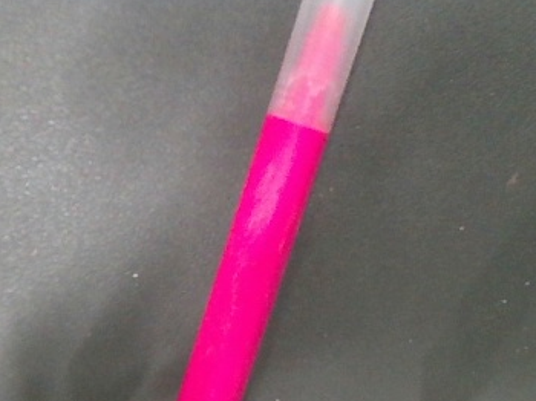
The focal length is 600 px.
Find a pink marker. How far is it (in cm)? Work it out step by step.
Position in the image: (336, 5)
Edge pixels: (233, 219), (293, 238)
Size in the image = sqrt((293 - 233)^2 + (238 - 219)^2) = 63 px
True size ≈ 1.5 cm
Depth = focal length * true size / size in the image = 600 * 1.5 / 63 = 14.3 cm
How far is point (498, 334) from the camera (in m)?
0.16
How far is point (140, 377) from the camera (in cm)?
15.5
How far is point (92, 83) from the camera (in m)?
0.14
